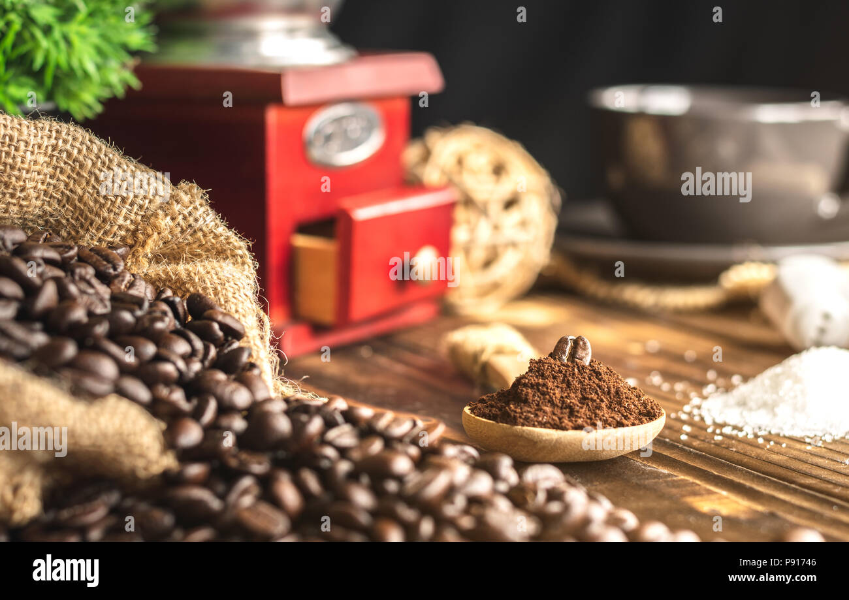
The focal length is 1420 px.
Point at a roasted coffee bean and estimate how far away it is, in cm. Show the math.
Location: (194, 503)
Endpoints: (164, 495), (221, 510)
Size in the image = √((221 - 164)² + (510 - 495)²) = 59 px
Real size ≈ 1.4 cm
Depth = focal length × real size / size in the image = 1420 × 1.4 / 59 = 33.7 cm
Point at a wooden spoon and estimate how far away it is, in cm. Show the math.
Location: (558, 439)
Endpoints: (466, 433), (656, 436)
Size in the image = √((656 - 466)² + (436 - 433)²) = 190 px
Real size ≈ 5.0 cm
Depth = focal length × real size / size in the image = 1420 × 5.0 / 190 = 37.4 cm
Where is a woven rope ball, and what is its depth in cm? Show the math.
Location: (488, 211)
Endpoints: (461, 126), (515, 296)
Size in the image = √((515 - 461)² + (296 - 126)²) = 178 px
Real size ≈ 6.5 cm
Depth = focal length × real size / size in the image = 1420 × 6.5 / 178 = 51.9 cm
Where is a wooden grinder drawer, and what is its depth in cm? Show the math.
Location: (374, 256)
Endpoints: (293, 302), (450, 212)
Size in the image = √((450 - 293)² + (302 - 212)²) = 181 px
Real size ≈ 5.9 cm
Depth = focal length × real size / size in the image = 1420 × 5.9 / 181 = 46.3 cm
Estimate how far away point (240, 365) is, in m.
0.361
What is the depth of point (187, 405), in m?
0.345
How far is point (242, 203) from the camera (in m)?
0.446
